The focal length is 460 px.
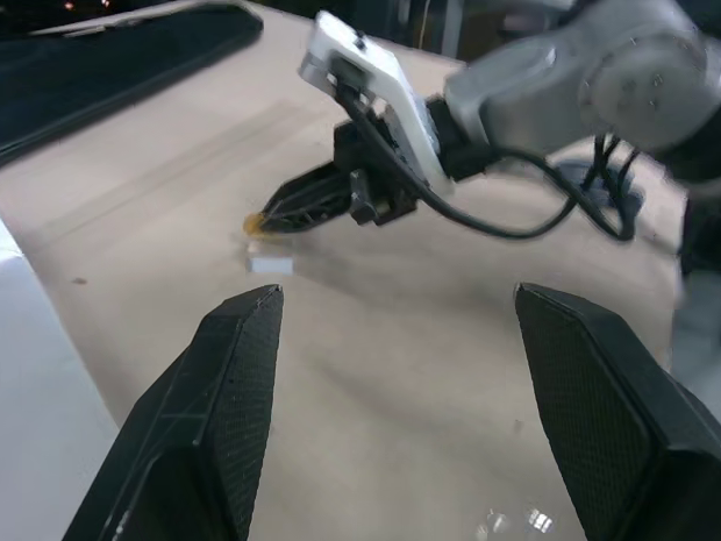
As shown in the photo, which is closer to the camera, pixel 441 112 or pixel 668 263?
pixel 441 112

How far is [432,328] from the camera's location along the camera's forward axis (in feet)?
0.895

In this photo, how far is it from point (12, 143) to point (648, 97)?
16.89 inches

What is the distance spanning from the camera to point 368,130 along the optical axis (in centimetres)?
21.4

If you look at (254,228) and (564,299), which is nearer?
(564,299)

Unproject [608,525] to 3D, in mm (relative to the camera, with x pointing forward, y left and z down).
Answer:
(65, -36, 37)

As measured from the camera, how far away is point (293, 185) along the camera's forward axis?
0.279 m

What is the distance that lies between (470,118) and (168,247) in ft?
0.684

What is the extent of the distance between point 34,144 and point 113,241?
14.8 centimetres

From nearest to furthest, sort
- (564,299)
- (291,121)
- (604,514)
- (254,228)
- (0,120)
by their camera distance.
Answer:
(604,514) < (564,299) < (254,228) < (0,120) < (291,121)

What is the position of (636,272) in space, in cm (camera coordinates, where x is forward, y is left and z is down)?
(33.2, -20.1, 0.2)

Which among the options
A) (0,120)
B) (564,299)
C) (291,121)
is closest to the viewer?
(564,299)

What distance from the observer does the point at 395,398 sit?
0.778ft

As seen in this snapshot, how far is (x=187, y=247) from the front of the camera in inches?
12.12

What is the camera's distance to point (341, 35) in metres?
0.202

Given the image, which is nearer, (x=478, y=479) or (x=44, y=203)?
(x=478, y=479)

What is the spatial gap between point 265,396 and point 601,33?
210mm

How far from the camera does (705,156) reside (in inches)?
8.63

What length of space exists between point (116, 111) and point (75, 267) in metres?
0.219

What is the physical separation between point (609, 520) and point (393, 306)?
21.9 cm

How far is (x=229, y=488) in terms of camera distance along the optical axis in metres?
0.064

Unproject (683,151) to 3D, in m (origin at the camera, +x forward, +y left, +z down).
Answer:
(0.221, -0.156, -0.057)

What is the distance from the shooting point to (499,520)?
198 mm
